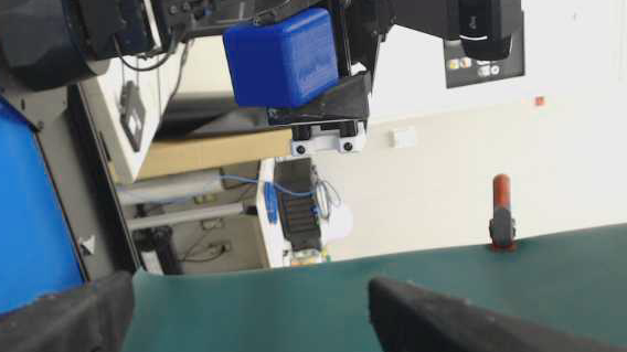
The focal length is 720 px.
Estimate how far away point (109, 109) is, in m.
1.135
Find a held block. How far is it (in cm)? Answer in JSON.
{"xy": [280, 56], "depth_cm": 32.1}
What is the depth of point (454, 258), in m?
0.906
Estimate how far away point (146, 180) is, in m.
2.604
